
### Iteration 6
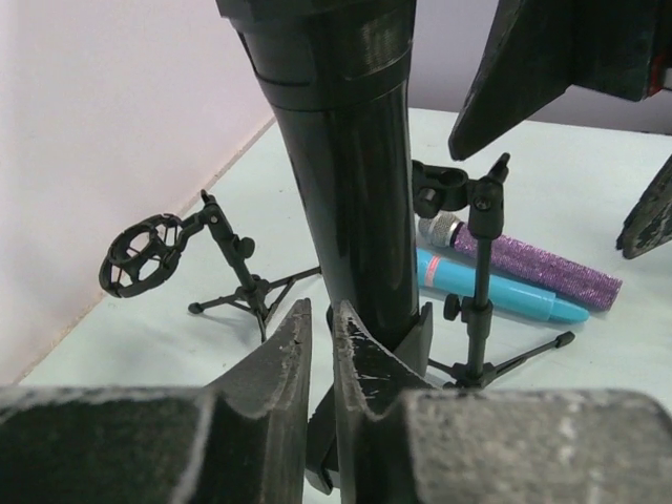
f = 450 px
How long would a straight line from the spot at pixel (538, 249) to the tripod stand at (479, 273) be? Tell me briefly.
Straight line: 24.8 centimeters.

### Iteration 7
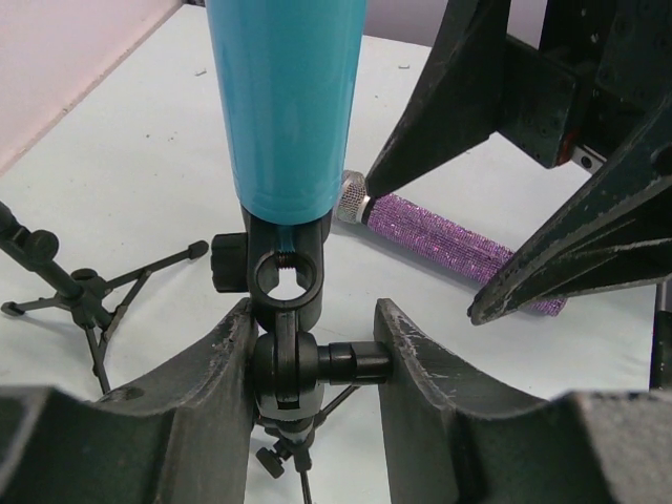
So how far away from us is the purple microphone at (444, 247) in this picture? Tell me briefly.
40.3 centimeters.
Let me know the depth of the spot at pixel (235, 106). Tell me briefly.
About 9.9 centimeters from the camera.
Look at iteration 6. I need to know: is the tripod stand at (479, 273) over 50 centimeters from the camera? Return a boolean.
False
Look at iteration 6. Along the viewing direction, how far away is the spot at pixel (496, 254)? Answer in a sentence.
That's 54.2 centimeters.

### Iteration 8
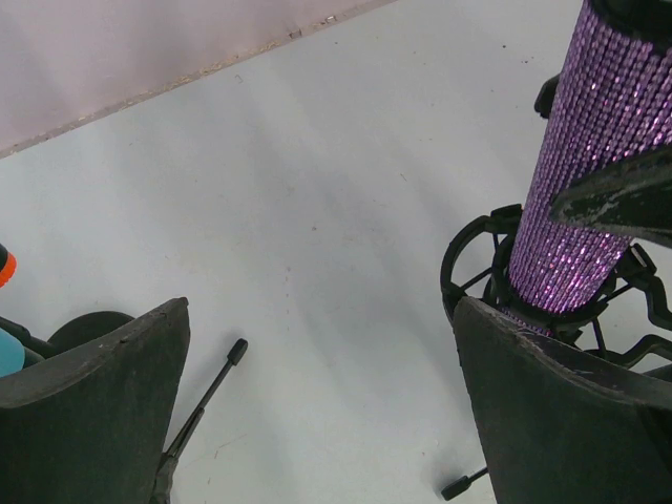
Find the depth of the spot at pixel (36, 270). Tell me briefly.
Estimated at 43.5 centimeters.
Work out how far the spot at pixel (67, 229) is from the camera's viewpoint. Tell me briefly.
Somewhere near 45.3 centimeters.
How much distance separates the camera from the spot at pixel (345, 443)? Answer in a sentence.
I'd say 35.5 centimeters.
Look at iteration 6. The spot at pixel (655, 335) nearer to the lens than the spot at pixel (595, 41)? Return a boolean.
False
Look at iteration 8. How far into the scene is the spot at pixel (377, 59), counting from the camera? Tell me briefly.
Depth: 53.0 centimeters.
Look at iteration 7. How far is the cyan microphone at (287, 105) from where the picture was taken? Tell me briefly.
Depth: 9.5 centimeters.
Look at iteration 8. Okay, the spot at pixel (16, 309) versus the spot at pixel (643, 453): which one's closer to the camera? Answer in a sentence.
It looks like the spot at pixel (643, 453) is nearer.
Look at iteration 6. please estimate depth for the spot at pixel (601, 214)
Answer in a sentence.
The spot at pixel (601, 214) sits about 59.4 centimeters away.
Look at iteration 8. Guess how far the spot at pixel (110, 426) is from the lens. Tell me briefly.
Somewhere near 9.3 centimeters.
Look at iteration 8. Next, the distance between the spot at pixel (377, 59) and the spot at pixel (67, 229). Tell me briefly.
Somewhere around 38.9 centimeters.
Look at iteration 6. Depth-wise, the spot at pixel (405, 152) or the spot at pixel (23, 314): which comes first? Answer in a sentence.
The spot at pixel (405, 152) is in front.
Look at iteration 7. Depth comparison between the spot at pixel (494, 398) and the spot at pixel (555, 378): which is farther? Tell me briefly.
Probably the spot at pixel (555, 378).
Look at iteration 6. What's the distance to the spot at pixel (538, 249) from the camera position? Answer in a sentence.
The camera is 52.9 centimeters from the spot at pixel (538, 249).
